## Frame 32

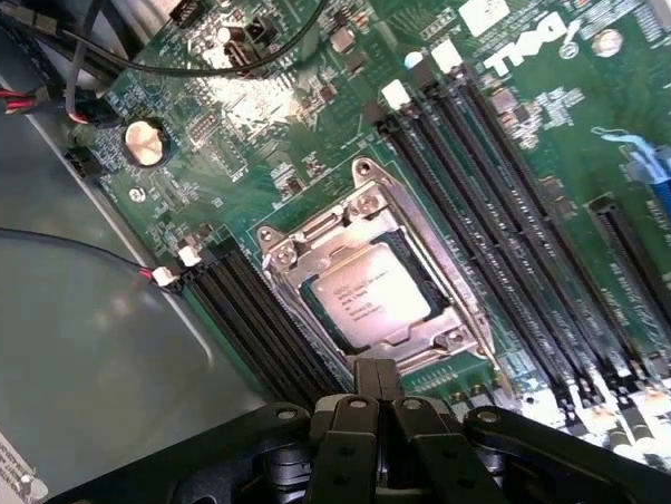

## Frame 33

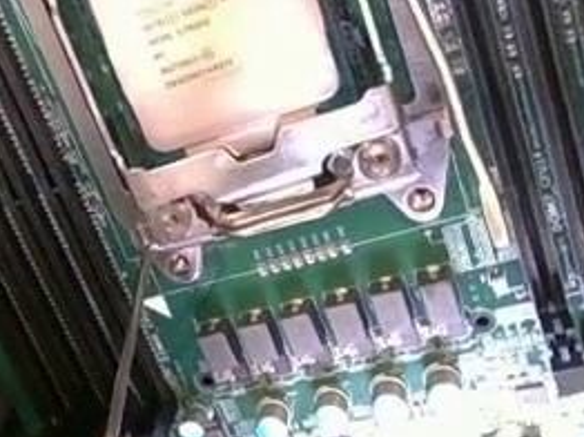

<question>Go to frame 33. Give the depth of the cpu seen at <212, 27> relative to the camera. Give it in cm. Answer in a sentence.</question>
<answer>The z-distance from the camera to the cpu seen at <212, 27> is 17.7 cm.</answer>
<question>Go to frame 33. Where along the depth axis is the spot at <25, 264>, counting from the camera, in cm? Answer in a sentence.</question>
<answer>The estimated depth of the spot at <25, 264> from the camera is 21.0 cm.</answer>
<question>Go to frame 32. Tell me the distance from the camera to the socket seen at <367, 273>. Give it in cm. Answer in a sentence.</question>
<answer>As far as I can tell, the socket seen at <367, 273> is 18.9 cm from the camera.</answer>
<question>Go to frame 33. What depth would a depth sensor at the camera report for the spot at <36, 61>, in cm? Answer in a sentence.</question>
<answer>The distance between the lens and the spot at <36, 61> is 19.3 cm.</answer>
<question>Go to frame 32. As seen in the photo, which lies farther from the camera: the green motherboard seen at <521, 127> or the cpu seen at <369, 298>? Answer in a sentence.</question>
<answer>Comparing the green motherboard seen at <521, 127> with the cpu seen at <369, 298>, the object at greater depth is the cpu.</answer>
